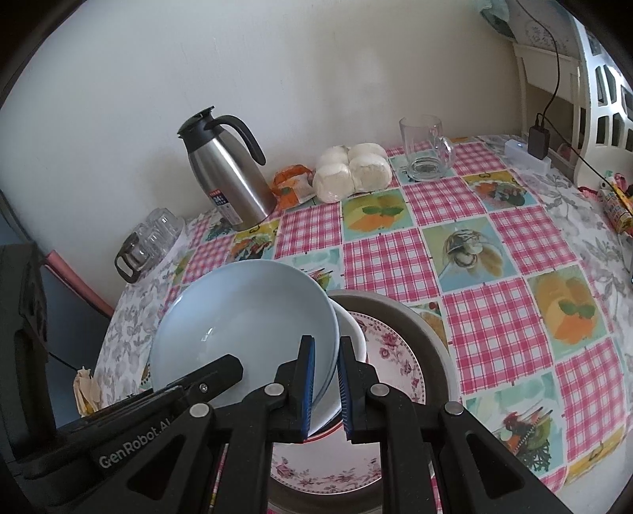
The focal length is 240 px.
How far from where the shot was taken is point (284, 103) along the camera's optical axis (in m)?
0.473

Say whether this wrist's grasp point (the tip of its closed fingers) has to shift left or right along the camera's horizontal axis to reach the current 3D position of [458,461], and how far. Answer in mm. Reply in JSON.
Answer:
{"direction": "right", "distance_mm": 35}

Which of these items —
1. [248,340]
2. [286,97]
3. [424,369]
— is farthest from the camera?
[286,97]

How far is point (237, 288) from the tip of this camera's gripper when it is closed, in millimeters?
76

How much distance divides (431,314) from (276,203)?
0.419 meters

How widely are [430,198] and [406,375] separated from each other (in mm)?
304

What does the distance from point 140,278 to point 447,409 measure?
792mm

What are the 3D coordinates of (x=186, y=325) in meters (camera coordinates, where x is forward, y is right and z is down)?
(0.152, -0.096, 0.034)

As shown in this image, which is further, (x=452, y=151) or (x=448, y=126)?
(x=448, y=126)

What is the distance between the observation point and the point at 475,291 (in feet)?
0.842

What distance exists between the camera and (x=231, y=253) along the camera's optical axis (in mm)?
482

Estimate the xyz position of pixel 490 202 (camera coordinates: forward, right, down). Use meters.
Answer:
(0.318, 0.283, -0.127)

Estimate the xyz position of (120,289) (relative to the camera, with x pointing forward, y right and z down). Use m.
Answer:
(1.066, -1.169, 0.063)

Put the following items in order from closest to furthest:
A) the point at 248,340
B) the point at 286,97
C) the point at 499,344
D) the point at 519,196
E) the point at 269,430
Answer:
the point at 269,430
the point at 248,340
the point at 499,344
the point at 519,196
the point at 286,97

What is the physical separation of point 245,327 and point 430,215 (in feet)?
1.061

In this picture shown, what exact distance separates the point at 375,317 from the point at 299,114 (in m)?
0.525

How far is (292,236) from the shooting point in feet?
1.440

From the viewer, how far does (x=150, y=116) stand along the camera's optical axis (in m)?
0.443

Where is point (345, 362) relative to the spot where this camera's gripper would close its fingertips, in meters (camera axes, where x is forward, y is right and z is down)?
(-0.031, 0.010, -0.001)

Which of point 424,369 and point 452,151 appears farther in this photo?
point 452,151

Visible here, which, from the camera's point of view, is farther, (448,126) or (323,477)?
(448,126)

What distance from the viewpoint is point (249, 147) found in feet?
1.271

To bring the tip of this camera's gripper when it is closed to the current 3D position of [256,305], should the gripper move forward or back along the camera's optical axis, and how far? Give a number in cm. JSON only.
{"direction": "forward", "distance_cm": 3.7}

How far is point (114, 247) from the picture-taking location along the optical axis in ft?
2.679

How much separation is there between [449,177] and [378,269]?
260 millimetres

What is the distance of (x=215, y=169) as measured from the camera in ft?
1.347

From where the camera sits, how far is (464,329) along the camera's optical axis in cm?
23.8
